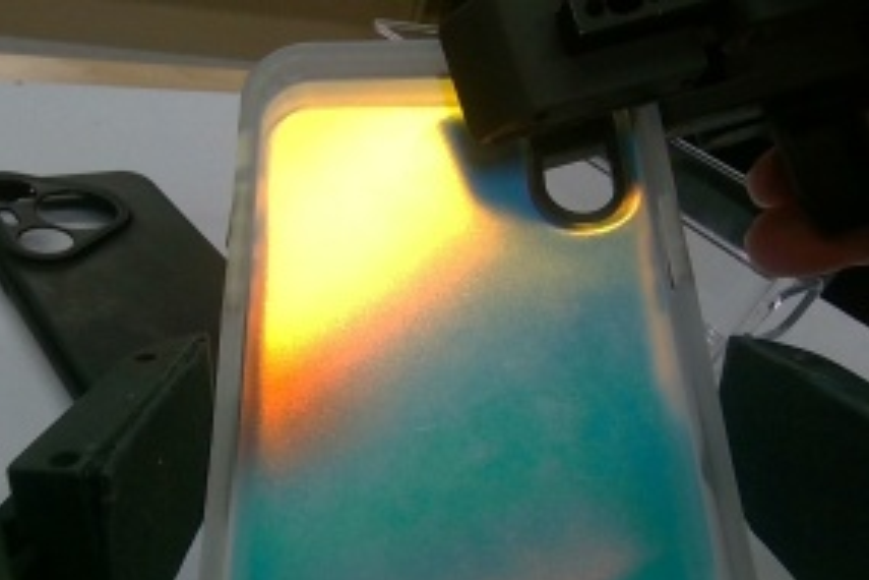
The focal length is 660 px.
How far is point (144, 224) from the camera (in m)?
0.263
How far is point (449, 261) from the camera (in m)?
0.098
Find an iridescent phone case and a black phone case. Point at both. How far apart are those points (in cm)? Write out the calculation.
Iridescent phone case: at (480, 572), depth ≈ 8.2 cm
Black phone case: at (108, 267), depth ≈ 23.7 cm
Offset in the image plane ≈ 12.9 cm
Depth offset = 23.7 - 8.2 = 15.5 cm
Distance = √(offset in the image plane² + depth offset²) = √(12.9² + 15.5²) = 20.2 cm
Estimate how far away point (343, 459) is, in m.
0.089
